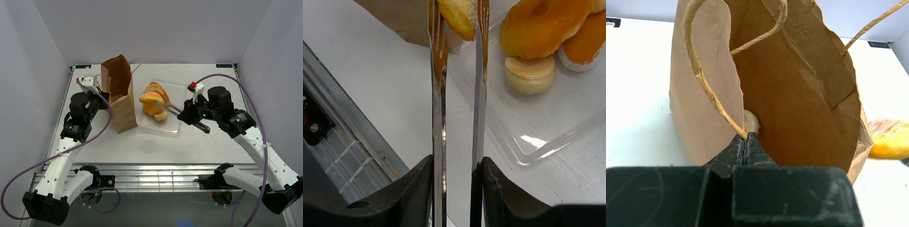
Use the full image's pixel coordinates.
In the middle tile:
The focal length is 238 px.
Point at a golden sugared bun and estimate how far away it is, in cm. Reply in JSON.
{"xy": [454, 7], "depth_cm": 15.5}
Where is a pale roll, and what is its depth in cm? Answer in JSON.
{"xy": [530, 74], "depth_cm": 33.4}
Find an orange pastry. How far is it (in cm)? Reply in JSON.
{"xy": [589, 31], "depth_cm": 33.7}
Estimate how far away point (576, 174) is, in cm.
36.2
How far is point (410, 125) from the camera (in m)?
0.445
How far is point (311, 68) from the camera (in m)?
0.533
